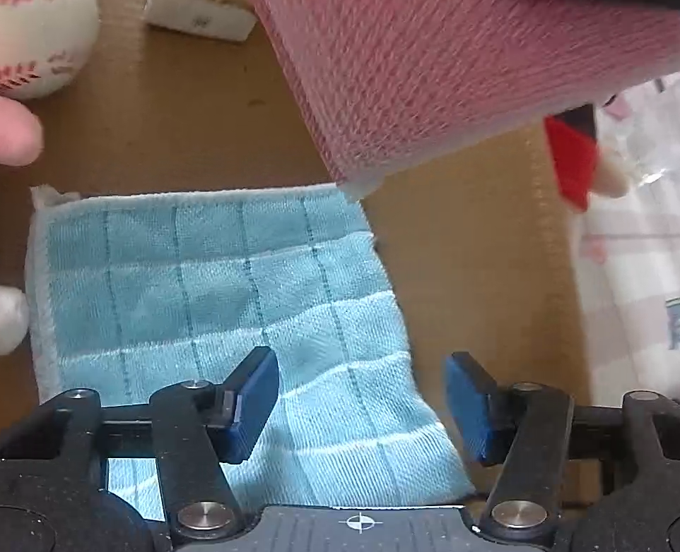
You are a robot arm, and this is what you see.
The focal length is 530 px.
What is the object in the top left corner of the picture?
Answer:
A baseball.
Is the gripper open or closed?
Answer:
It's open.
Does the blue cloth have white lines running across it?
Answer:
Yes, it does.
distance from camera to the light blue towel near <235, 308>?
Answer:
roughly 19.7 cm
